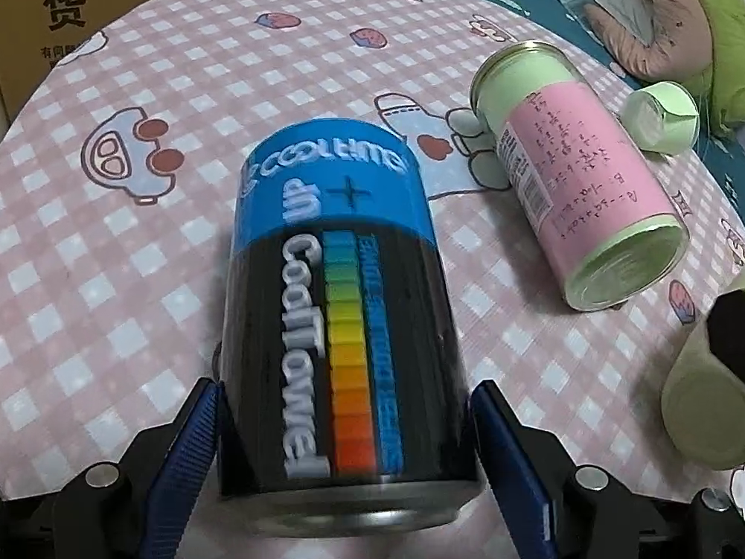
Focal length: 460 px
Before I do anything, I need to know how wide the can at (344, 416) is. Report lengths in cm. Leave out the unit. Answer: 5.6
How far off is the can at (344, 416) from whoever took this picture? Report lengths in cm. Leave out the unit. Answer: 8.4
